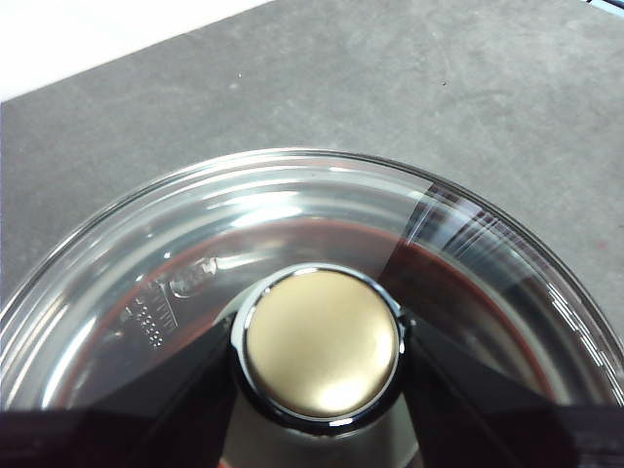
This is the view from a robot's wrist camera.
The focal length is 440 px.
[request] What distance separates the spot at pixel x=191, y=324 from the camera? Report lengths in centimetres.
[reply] Roughly 18.0 cm.
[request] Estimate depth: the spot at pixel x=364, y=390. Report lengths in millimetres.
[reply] I'd estimate 103 mm.
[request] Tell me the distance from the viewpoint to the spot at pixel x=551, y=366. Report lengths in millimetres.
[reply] About 161 mm.
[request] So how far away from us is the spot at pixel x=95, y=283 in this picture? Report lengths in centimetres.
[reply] I'd estimate 17.3 cm.
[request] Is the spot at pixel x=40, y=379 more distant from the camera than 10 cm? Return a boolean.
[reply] True
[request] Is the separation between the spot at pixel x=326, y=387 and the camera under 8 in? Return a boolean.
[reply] True
